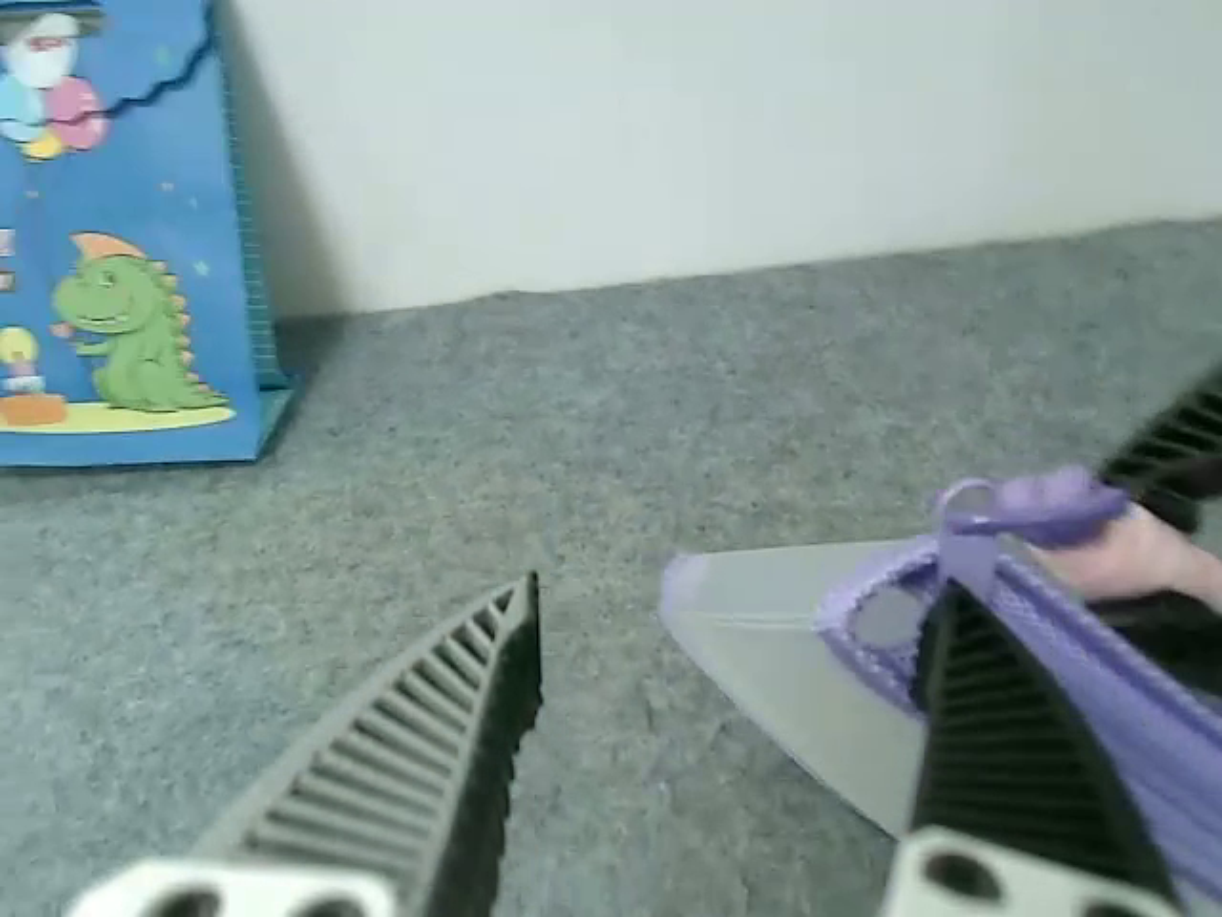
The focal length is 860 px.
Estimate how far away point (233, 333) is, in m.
0.48
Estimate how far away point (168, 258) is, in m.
0.48
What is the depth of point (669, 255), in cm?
57.9
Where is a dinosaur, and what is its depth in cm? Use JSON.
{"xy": [121, 297], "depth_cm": 48.0}
